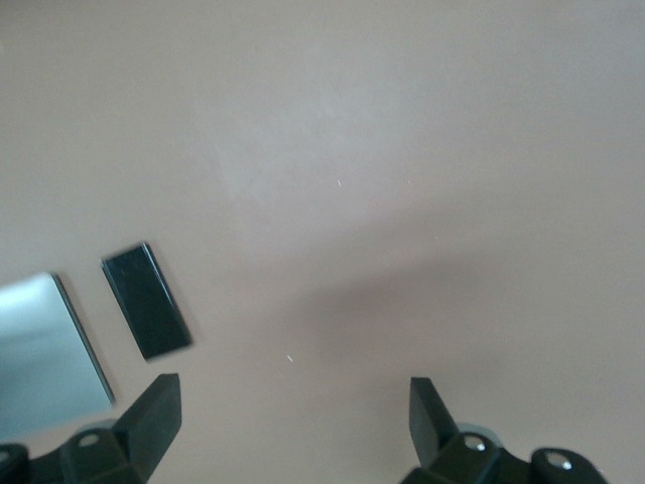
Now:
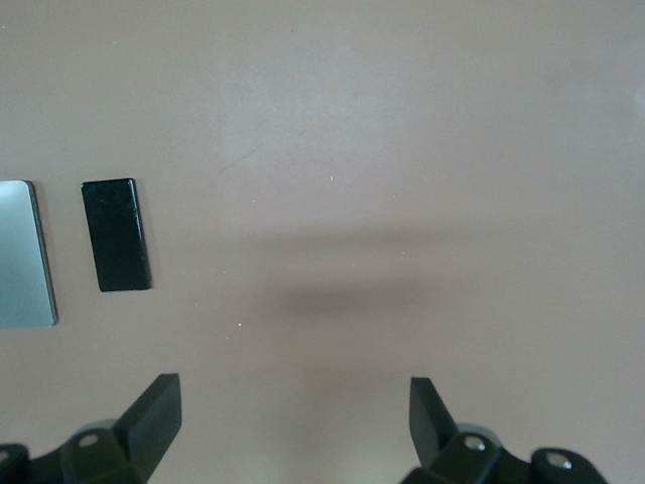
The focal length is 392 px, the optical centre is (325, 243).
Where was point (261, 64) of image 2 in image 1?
[235, 91]
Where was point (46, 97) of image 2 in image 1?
[47, 188]
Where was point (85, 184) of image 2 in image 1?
[103, 261]
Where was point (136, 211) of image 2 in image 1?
[157, 273]
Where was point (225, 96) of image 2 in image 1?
[210, 134]
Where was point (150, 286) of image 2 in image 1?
[191, 343]
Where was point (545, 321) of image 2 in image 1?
[617, 266]
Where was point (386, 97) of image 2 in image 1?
[370, 83]
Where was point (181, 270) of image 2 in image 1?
[217, 319]
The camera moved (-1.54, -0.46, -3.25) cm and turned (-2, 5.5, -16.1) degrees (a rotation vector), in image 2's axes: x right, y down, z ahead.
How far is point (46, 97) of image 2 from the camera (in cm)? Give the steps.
Match in image 1: (47, 188)
Lens distortion: small
Without the rotation = (47, 188) rotated by (2, -5.5, 16.1) degrees = (15, 82)
Disparity in x = 15 - 46 = -31 px
Pixels from centre = 15 - 325 = -310 px
Depth = (focal length * move right - pixels from centre * move ahead) / disparity = (392 * (-1.54) - (-310) * (-3.25)) / (-31) = (-603.68 - 1007.5) / (-31) = -1611.18 / (-31) = 52.0 cm
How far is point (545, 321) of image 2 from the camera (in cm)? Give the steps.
Match in image 1: (617, 266)
Lens distortion: small
Without the rotation = (617, 266) rotated by (2, -5.5, 16.1) degrees = (547, 321)
Disparity in x = 547 - 545 = 2 px, too small to triangulate
Depth by eye ~ 57.1 cm
